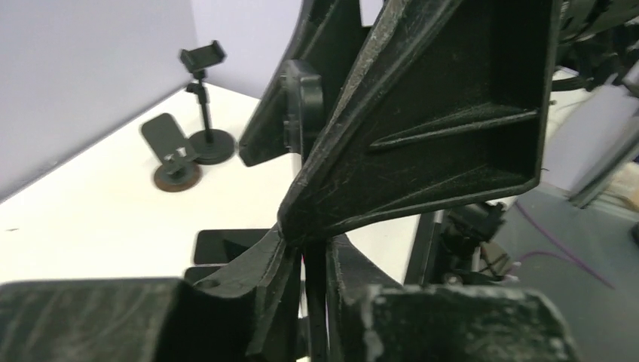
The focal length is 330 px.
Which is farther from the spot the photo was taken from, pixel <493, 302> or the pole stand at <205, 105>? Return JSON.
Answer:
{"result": "pole stand at <205, 105>"}
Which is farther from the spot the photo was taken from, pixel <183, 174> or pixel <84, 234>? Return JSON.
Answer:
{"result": "pixel <183, 174>"}
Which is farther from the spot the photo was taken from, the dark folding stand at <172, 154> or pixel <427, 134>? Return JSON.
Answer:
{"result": "dark folding stand at <172, 154>"}
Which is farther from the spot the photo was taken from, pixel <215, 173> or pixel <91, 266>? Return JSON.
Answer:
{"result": "pixel <215, 173>"}
